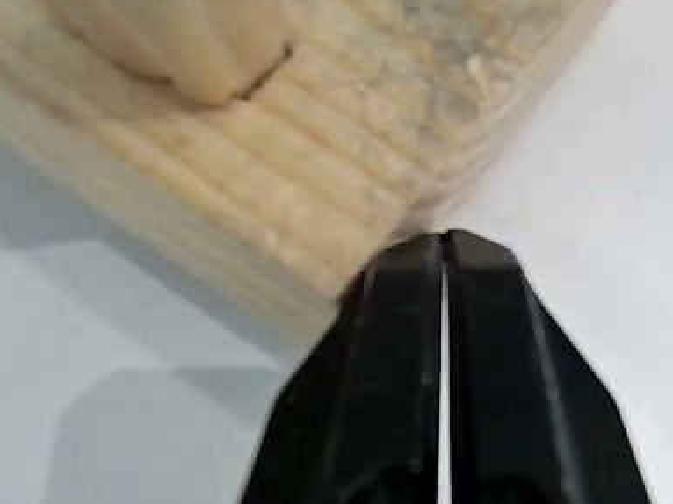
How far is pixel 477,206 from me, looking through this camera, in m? 0.115m
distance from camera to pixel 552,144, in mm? 118mm
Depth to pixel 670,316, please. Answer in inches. 4.1in
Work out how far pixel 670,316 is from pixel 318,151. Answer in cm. 8.1cm
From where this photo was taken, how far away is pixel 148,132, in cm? 9.2cm
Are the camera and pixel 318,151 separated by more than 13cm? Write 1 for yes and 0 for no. 0
